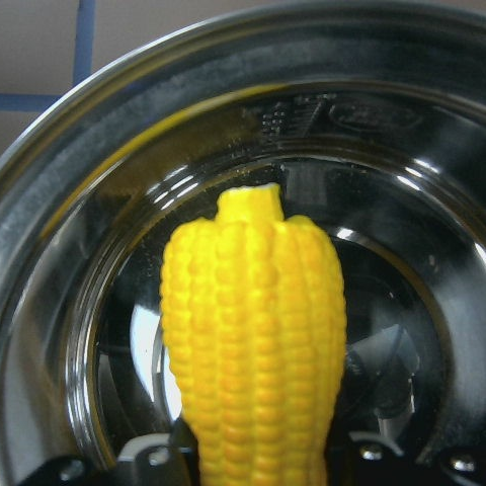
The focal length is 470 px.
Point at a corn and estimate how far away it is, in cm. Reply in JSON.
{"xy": [252, 286], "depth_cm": 11.9}
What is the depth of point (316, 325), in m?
0.122
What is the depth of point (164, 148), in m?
0.157
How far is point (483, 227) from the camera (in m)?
0.181
